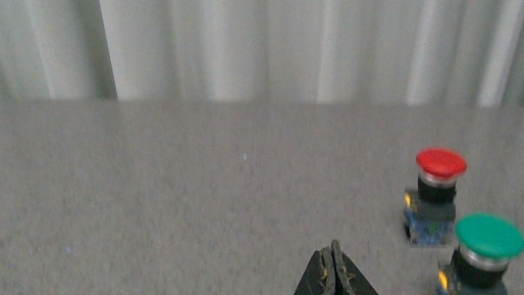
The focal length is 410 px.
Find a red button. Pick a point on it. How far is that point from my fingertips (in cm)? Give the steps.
Where the fingertips would meet: pixel (326, 246), depth ≈ 10.2 cm
Red button: pixel (442, 163), depth ≈ 30.8 cm
Forward = object depth − fingertip depth = 30.8 − 10.2 = 20.6 cm
Right of the fingertips ≈ 11.0 cm
Down from the fingertips ≈ -2.5 cm
Distance = √(forward² + right² + down²) = √(20.6² + 11.0² + (-2.5)²) = 23.5 cm
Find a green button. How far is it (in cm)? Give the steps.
Location: (487, 235)
Opposite edges: (457, 236), (522, 236)
Apparent size = 522 − 457 = 65 px
Real size ≈ 3.5 cm
Distance = focal length × real size ÷ apparent size = 410 × 3.5 ÷ 65 = 22.1 cm
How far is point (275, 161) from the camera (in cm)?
46.6
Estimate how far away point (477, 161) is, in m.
0.468
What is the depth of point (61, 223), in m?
0.365
